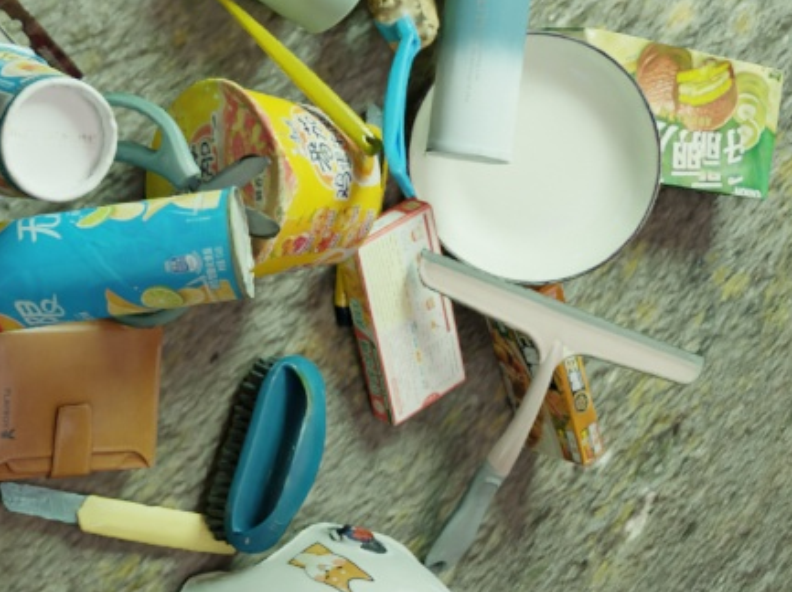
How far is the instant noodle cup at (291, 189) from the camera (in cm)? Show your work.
Edge pixels: (224, 78), (325, 265)
Real span across the line of sight ≈ 14.3 cm
Apparent span = √((325 − 224)² + (265 − 78)²) = 213 px
Focal length ≈ 1680 px
Distance from the camera = focal length × real span ÷ apparent span = 1680 × 14.3 ÷ 213 = 112.8 cm
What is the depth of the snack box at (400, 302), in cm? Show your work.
Edge pixels: (375, 222), (417, 413)
Real span across the line of sight ≈ 14.7 cm
Apparent span = √((417 − 375)² + (413 − 222)²) = 196 px
Distance from the camera = focal length × real span ÷ apparent span = 1680 × 14.7 ÷ 196 = 126.0 cm
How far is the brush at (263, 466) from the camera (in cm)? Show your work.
Edge pixels: (299, 355), (238, 552)
Real span across the line of sight ≈ 14.5 cm
Apparent span = √((299 − 238)² + (552 − 355)²) = 206 px
Distance from the camera = focal length × real span ÷ apparent span = 1680 × 14.5 ÷ 206 = 118.3 cm
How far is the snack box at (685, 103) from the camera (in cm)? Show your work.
Edge pixels: (554, 32), (782, 82)
Real span across the line of sight ≈ 19.3 cm
Apparent span = √((782 − 554)² + (82 − 32)²) = 233 px
Distance from the camera = focal length × real span ÷ apparent span = 1680 × 19.3 ÷ 233 = 139.2 cm
